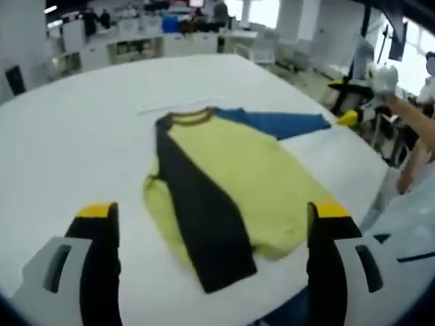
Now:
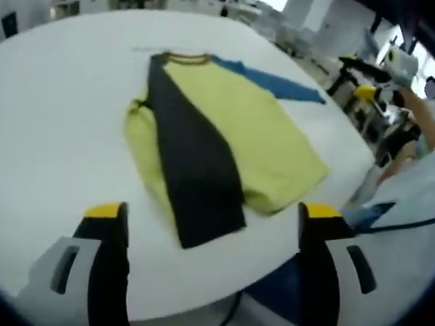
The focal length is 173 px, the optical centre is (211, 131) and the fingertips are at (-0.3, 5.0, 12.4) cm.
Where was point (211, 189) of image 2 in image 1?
[223, 247]
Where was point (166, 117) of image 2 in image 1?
[178, 188]
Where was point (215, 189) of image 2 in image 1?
[227, 246]
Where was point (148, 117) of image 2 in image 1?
[163, 189]
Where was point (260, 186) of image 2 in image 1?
[266, 237]
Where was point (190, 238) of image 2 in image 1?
[210, 285]
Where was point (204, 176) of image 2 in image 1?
[217, 237]
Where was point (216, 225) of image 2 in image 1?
[231, 272]
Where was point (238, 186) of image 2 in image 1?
[247, 241]
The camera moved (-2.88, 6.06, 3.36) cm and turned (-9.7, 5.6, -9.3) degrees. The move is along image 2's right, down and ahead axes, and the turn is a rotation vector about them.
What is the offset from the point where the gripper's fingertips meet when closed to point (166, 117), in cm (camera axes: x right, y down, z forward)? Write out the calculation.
Match in image 1: (178, 188)
Lens distortion: too large to triangulate
Depth ≈ 26.8 cm
Right of the camera = (x - centre x) · depth / focal length = (166 - 211) · 26.8 / 173 = -7.0 cm
Down from the camera = (y - centre y) · depth / focal length = (117 - 131) · 26.8 / 173 = -2.2 cm
Offset = (right, down, depth) - fingertips = (-7.0, -2.2, 26.8) - (-0.3, 5.0, 12.4) = (-6.7, -7.2, 14.4) cm
Between the fingers? no
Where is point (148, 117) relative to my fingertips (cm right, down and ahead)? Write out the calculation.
Match in image 1: (163, 189)
Lens distortion: too large to triangulate
Depth ≈ 26.8 cm
Right of the camera ≈ -10.2 cm
Down from the camera ≈ -2.3 cm
Offset = (right, down, depth) - fingertips = (-10.2, -2.3, 26.8) - (-0.3, 5.0, 12.4) = (-9.9, -7.3, 14.4) cm
Between the fingers? no
